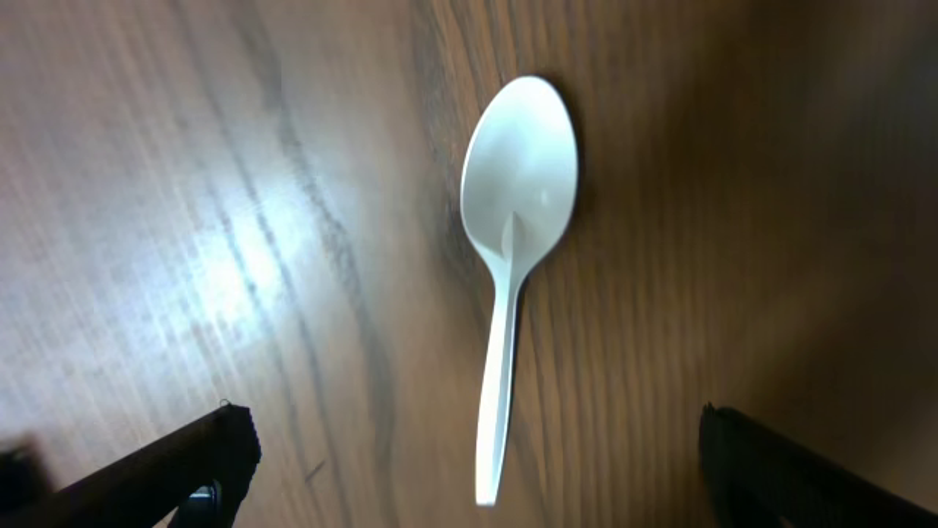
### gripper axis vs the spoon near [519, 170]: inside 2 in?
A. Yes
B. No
A. Yes

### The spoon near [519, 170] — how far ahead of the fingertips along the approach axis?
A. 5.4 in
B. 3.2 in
B. 3.2 in

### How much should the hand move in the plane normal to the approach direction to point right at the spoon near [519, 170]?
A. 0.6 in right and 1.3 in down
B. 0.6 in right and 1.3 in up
B. 0.6 in right and 1.3 in up

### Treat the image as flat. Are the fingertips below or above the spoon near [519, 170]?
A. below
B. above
A. below

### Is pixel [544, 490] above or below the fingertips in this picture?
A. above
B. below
B. below

